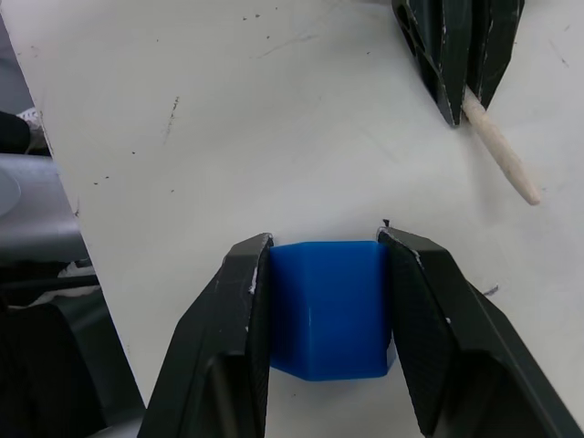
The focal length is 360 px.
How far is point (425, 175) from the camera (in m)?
0.111
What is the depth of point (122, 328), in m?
0.106
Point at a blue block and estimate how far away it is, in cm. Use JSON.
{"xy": [327, 333], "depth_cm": 7.6}
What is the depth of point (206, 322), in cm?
6.4
